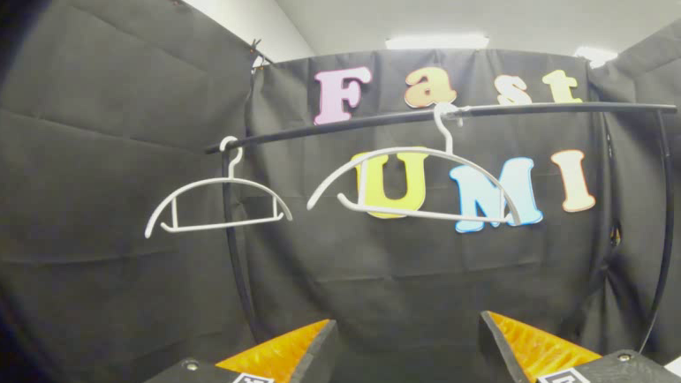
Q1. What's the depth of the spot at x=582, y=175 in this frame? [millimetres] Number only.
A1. 753

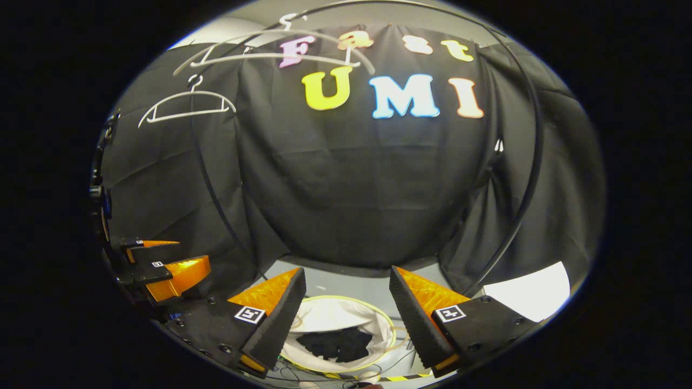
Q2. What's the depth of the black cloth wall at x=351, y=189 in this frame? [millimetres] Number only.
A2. 903

